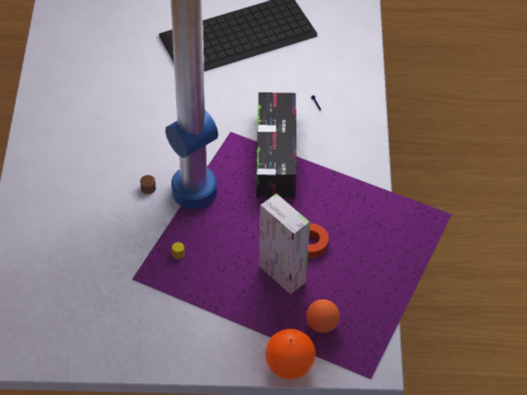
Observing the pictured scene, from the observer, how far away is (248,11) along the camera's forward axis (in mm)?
2591

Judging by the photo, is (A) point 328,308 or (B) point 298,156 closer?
(A) point 328,308

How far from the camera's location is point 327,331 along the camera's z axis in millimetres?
2095

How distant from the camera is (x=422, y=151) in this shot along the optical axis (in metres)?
3.294

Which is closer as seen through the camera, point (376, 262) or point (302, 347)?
point (302, 347)

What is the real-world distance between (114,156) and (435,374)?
0.982m

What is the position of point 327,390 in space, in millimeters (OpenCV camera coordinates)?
(106, 321, 2058)

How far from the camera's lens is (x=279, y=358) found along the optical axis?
2.014m

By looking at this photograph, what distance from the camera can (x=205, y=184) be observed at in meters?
2.270

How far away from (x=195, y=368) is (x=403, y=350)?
94.6 cm

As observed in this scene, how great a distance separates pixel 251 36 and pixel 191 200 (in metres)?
0.455

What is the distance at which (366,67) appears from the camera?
99.16 inches

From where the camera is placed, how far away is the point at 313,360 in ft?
6.677

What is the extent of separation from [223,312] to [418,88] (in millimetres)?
1474

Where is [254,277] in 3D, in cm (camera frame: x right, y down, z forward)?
(-1.7, 14.2, 218.9)

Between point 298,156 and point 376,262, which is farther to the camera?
point 298,156

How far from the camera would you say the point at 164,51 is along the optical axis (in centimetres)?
253.7
